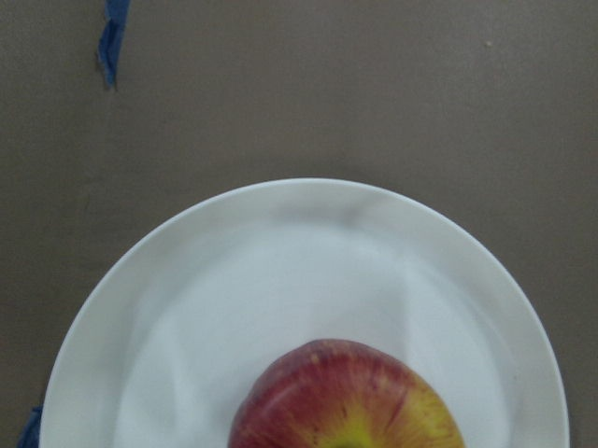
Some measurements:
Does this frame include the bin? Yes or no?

No.

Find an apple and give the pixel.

column 345, row 402

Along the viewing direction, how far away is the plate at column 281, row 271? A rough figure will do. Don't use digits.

Seventeen centimetres.

